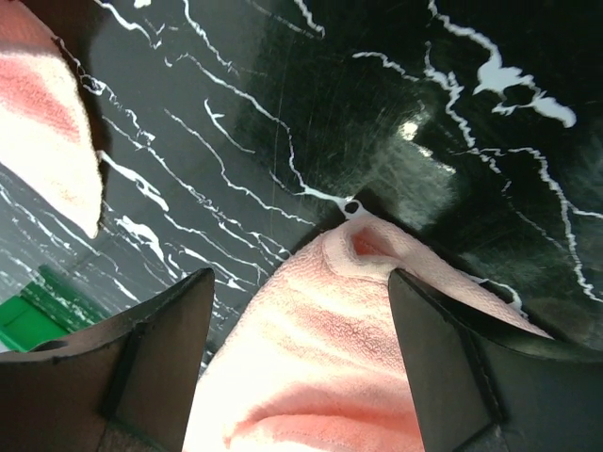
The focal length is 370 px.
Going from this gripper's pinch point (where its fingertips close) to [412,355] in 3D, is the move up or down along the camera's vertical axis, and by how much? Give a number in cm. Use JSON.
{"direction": "down", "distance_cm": 2.2}

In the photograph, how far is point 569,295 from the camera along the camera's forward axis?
121 millimetres

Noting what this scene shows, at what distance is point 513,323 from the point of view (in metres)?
0.133

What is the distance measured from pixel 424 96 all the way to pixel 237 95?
0.067m

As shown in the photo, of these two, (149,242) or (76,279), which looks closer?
(149,242)

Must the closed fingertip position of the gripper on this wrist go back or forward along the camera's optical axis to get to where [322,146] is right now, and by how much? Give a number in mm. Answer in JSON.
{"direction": "back", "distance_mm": 18}

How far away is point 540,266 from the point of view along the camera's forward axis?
0.392 feet

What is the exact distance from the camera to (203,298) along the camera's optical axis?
0.441 feet

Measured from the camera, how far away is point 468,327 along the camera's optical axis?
86 mm

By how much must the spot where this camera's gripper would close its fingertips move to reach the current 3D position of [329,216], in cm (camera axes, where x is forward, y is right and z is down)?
(0.2, 1.2, -2.5)

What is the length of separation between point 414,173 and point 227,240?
0.115 m

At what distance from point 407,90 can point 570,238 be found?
66mm

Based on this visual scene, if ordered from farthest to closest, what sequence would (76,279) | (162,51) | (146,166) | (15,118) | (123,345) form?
(76,279) → (15,118) → (146,166) → (162,51) → (123,345)

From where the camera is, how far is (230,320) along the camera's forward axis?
0.270m

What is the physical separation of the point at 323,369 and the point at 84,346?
0.482ft

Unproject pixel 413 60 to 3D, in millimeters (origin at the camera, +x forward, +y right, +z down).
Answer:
(98, 29, -46)

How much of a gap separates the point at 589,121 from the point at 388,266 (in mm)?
77

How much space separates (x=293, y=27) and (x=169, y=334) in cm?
9.5

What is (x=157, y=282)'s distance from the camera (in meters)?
0.292

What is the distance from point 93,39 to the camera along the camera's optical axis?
0.496ft

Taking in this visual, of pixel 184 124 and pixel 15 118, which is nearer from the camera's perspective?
pixel 184 124

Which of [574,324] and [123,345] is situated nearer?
[123,345]

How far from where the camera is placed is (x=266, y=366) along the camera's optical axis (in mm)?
220

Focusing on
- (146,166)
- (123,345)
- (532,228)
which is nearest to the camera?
(123,345)

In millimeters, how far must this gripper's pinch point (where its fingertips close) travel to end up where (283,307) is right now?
40

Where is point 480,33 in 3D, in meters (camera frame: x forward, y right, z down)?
(0.087, 0.042, -0.047)

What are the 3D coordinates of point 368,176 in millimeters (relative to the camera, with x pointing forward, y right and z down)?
(130, 22, -19)
